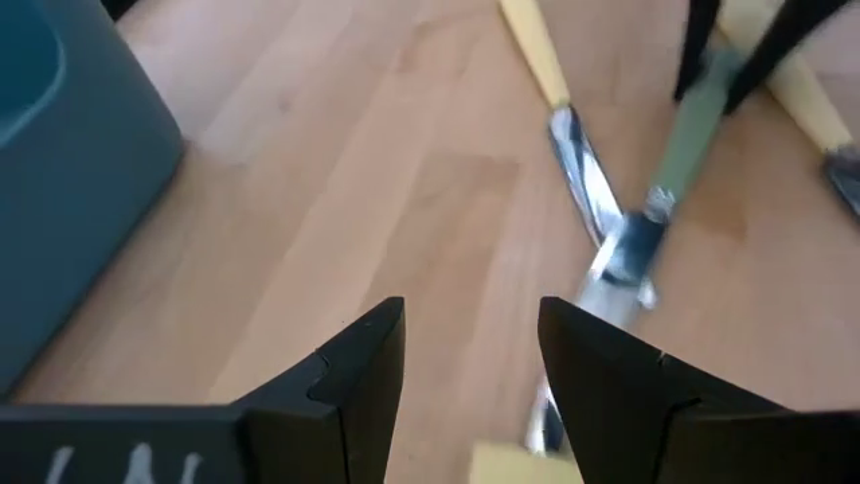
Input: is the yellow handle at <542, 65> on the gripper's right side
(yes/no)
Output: yes
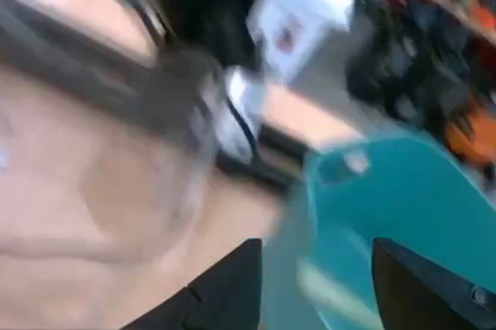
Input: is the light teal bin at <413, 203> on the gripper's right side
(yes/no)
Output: yes
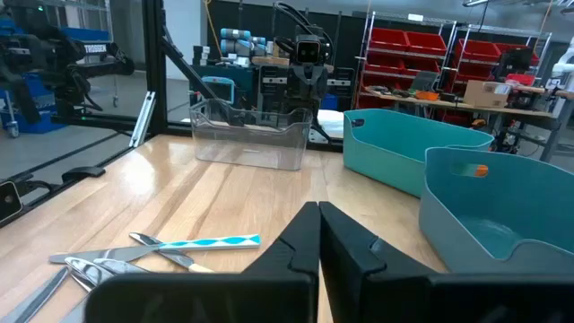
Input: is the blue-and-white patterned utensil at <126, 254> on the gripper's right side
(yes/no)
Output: no
